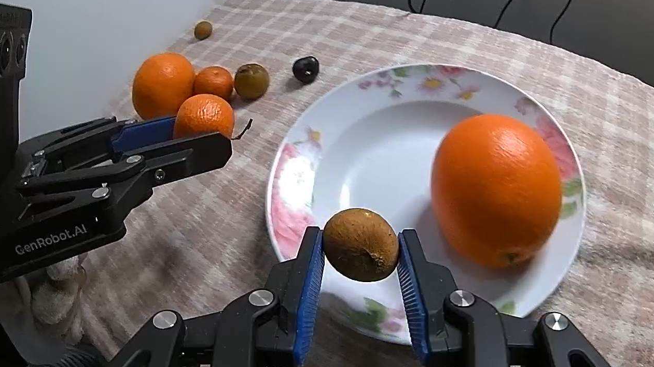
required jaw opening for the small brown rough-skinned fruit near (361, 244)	1.1 inches
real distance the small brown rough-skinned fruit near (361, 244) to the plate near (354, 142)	4.4 inches
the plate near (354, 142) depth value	8.3 inches
